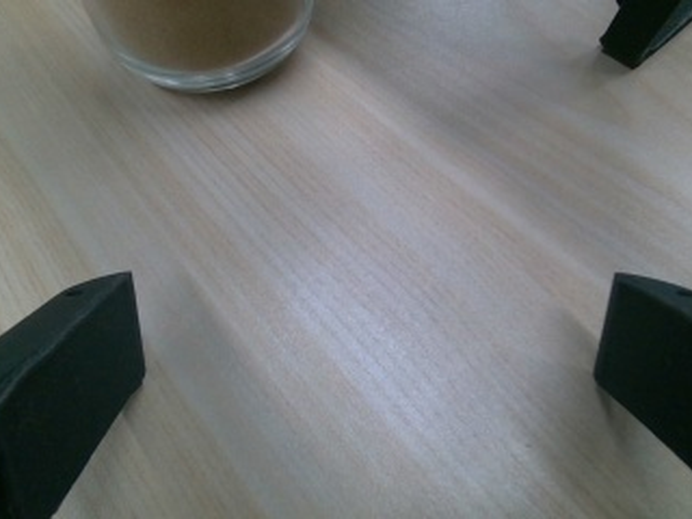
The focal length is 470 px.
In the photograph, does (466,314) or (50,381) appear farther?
(466,314)

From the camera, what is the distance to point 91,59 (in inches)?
5.13

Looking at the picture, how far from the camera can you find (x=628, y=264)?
108 millimetres

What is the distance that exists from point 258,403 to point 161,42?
0.084m

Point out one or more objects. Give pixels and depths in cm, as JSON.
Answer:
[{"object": "black table leg", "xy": [651, 27], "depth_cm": 12.1}]

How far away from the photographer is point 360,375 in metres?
0.094

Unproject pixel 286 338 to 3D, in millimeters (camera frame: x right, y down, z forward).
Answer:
(-12, 16, 96)

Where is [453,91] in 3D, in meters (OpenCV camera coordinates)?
(0.029, -0.046, 0.129)

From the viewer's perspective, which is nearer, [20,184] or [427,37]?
[20,184]

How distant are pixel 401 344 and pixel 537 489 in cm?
3.5

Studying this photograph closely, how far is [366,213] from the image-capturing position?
0.111m

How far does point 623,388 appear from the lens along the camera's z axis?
7.9 cm

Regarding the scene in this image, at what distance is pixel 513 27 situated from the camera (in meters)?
0.140

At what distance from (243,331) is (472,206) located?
2.38 inches

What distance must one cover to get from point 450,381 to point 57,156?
0.107 m

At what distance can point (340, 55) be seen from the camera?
0.441 feet

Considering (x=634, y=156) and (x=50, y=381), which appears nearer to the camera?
(x=50, y=381)

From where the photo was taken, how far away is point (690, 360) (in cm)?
6.6
